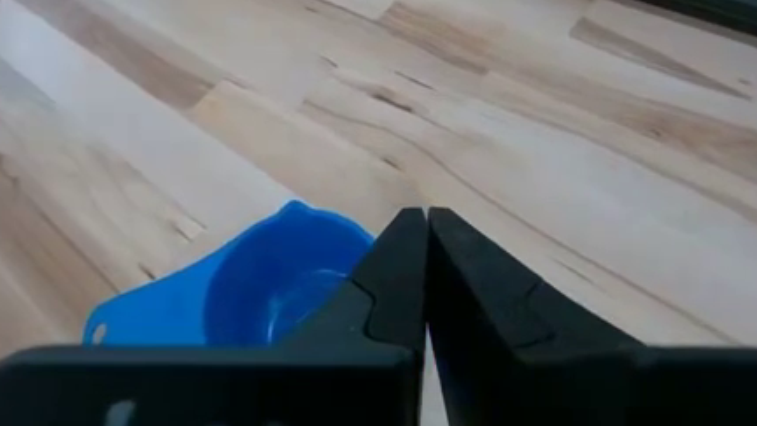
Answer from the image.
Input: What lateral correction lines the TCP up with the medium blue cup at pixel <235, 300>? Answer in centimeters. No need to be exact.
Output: 7 centimeters to the left
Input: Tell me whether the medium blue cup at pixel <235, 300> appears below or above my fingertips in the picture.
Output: below
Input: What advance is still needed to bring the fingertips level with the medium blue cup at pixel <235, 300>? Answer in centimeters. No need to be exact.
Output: 11 centimeters
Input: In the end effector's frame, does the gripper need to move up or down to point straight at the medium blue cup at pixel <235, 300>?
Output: down
